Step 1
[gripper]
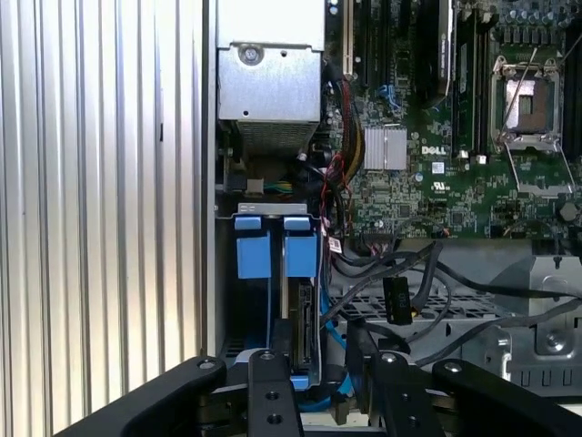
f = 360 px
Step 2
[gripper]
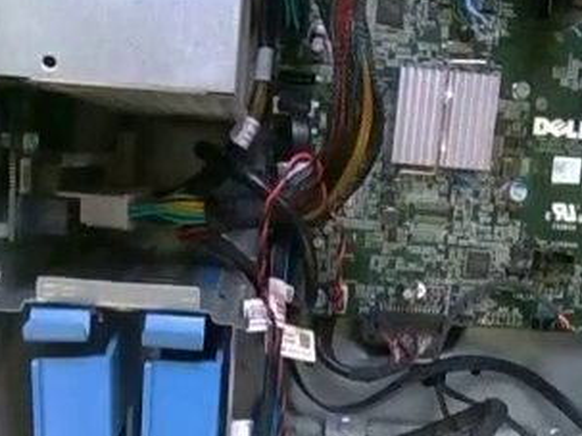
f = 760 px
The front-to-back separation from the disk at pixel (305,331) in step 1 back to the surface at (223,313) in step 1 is 5.8 cm.
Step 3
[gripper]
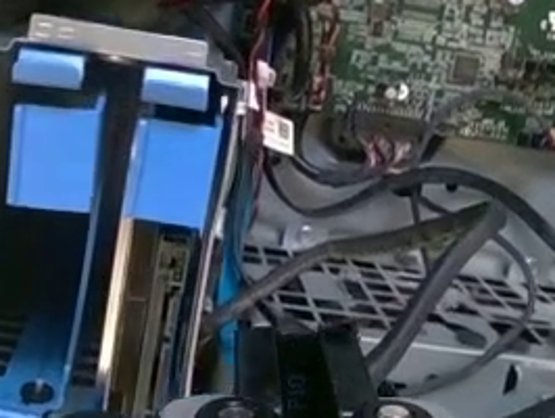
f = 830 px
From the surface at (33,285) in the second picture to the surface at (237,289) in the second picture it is 7.0 cm.
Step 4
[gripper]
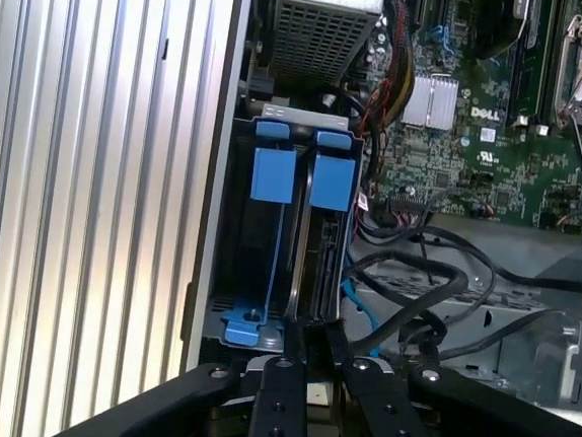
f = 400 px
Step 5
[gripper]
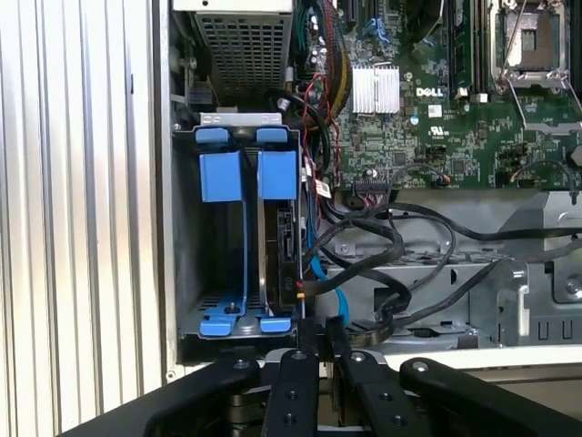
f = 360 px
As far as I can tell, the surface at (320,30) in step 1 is 21.9 cm from the camera.
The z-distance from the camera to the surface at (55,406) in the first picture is 36.6 cm.
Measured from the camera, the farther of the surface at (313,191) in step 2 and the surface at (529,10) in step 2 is the surface at (529,10) in step 2.
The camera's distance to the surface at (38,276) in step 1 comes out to 36.3 cm.
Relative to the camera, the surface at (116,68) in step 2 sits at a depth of 19.1 cm.
